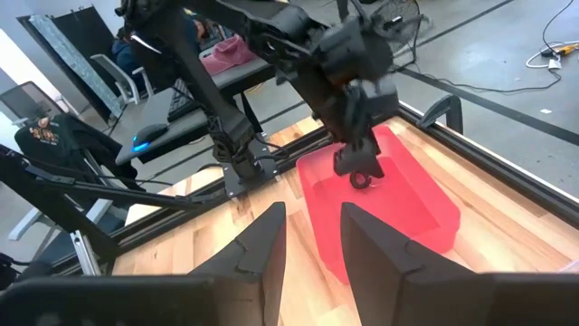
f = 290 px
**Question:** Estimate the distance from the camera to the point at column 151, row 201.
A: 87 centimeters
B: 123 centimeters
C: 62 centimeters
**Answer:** C

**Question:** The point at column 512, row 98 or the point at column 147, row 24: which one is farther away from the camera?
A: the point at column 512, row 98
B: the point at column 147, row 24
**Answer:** A

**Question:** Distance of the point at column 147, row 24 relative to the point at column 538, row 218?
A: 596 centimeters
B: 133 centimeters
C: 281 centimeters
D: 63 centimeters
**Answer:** D

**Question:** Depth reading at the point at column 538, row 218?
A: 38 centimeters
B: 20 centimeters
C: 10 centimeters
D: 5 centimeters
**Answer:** A

